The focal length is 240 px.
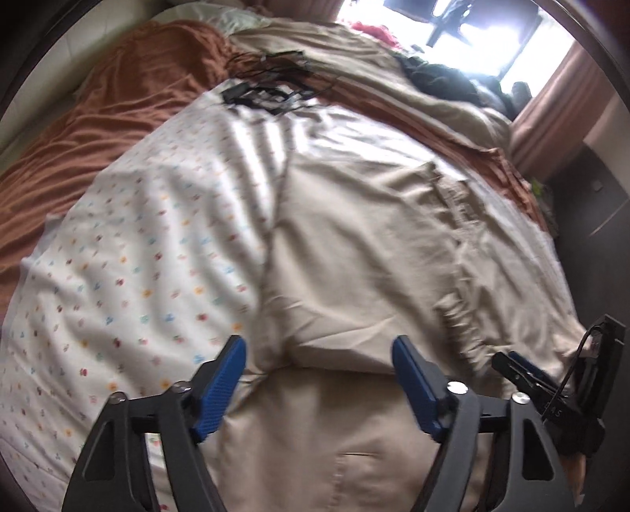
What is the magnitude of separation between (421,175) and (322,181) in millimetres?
212

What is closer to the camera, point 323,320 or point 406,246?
point 323,320

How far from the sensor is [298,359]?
6.55 inches

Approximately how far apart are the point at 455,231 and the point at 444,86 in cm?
80.2

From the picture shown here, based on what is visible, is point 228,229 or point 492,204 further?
point 492,204

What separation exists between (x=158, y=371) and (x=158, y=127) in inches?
14.39

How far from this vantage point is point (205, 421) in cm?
6.2

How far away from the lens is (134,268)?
0.168 m

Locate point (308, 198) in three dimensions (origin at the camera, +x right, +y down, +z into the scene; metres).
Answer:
(-0.008, -0.086, 0.267)

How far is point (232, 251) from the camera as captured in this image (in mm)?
216

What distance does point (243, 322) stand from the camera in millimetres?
187

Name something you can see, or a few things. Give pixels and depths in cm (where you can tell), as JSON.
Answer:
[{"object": "brown curtain", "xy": [551, 102]}, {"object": "bright window", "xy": [484, 27]}, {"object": "white patterned bedsheet", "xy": [129, 276], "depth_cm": 16.3}, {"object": "rust-brown blanket", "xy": [118, 118]}, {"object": "jacket", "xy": [338, 362], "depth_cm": 17.3}]

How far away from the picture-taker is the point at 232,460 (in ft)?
0.387

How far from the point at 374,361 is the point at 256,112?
0.437 metres

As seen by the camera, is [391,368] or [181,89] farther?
[181,89]

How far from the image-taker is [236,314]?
18.8 cm

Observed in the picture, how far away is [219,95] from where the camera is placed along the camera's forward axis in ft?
1.187

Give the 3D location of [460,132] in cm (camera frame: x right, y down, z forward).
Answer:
(50.6, -49.2, 62.8)
